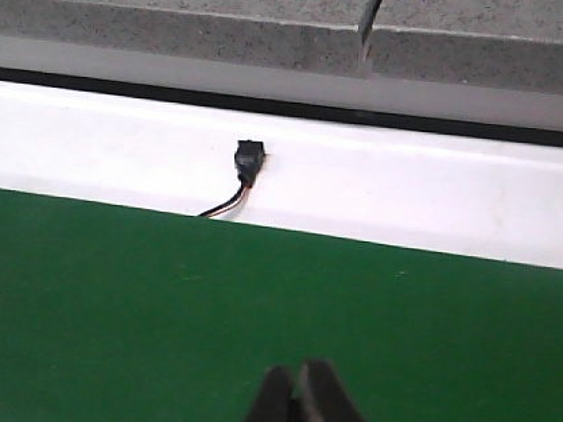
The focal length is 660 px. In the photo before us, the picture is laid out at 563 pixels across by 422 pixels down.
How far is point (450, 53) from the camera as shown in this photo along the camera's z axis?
0.460 m

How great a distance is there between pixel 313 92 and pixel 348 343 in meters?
0.266

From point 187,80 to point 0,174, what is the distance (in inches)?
6.71

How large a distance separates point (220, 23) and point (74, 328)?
0.255 metres

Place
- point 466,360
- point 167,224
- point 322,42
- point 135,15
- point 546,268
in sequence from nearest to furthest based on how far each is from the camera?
point 466,360
point 546,268
point 167,224
point 322,42
point 135,15

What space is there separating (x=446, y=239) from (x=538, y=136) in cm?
13.7

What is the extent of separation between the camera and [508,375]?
0.309m

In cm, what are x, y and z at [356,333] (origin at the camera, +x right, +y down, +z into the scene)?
(3.8, 6.2, 33.2)

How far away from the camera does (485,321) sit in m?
0.329

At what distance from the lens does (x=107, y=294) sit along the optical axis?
364 mm

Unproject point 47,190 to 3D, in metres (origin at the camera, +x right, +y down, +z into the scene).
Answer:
(-0.183, -0.016, 0.526)

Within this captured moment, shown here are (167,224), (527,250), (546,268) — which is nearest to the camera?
(546,268)

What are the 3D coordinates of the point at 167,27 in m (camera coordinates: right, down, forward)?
(-0.087, -0.139, 0.515)

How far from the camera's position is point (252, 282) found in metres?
0.359

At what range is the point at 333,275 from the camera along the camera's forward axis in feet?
1.168

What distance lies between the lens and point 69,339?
34.8cm

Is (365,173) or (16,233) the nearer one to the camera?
(16,233)

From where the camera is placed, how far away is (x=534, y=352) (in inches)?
12.42

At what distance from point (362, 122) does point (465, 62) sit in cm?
10.6

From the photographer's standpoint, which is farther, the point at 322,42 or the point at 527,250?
the point at 322,42

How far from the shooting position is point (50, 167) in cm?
54.4

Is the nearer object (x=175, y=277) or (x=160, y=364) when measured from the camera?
(x=160, y=364)

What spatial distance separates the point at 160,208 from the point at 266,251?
155 mm
